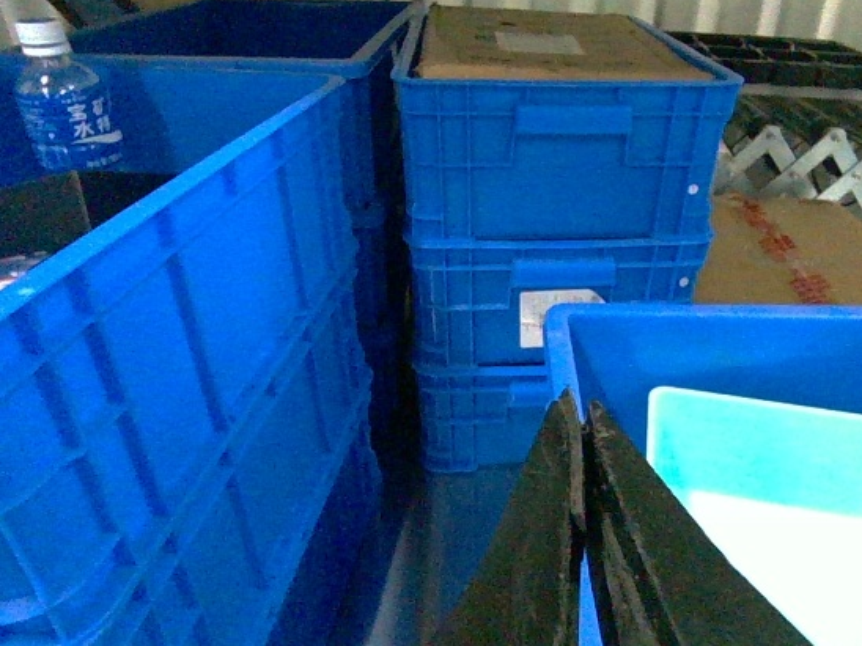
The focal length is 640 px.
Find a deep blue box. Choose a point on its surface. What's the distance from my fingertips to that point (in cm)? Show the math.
Where the fingertips would meet: at (574, 426), depth ≈ 10.0 cm
Deep blue box: at (512, 159), depth ≈ 59.7 cm
Forward = object depth − fingertip depth = 59.7 − 10.0 = 49.7 cm
Right of the fingertips ≈ -1.5 cm
Down from the fingertips ≈ -13.9 cm
Total distance = √(forward² + right² + down²) = √(49.7² + (-1.5)² + (-13.9)²) = 51.6 cm
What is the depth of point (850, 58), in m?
1.291
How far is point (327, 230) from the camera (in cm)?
54.3
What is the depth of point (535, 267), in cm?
63.8
